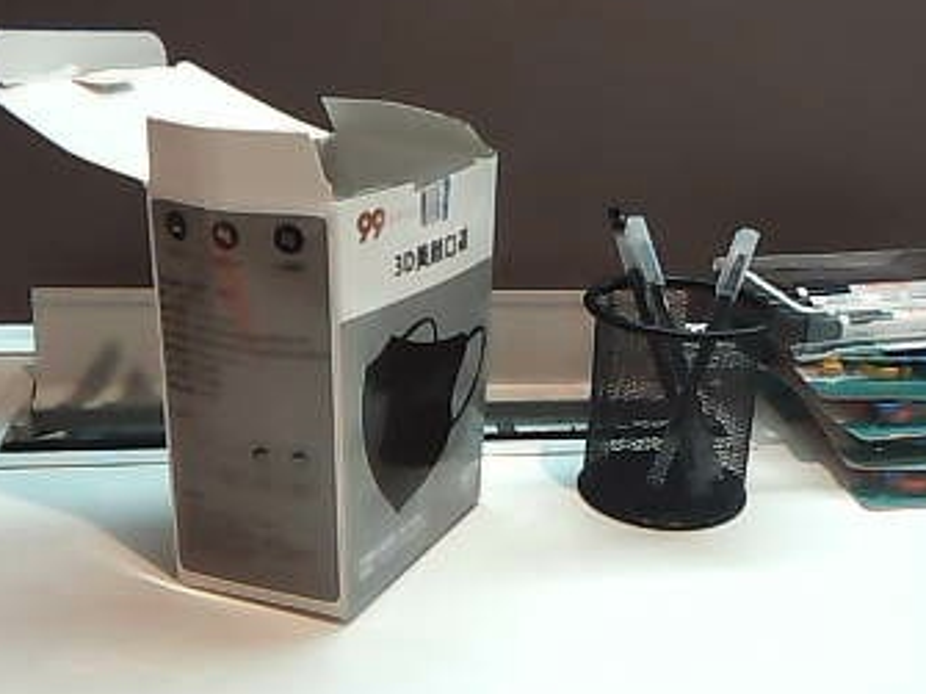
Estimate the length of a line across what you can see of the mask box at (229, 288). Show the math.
Real size ~ 22.3 cm
Edges: (213, 588), (241, 92)
Size in pixels = sqrt((241 - 213)**2 + (588 - 92)**2) = 497 px
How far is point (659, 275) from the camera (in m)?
0.616
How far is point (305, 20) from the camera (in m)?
0.685
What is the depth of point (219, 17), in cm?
67.7
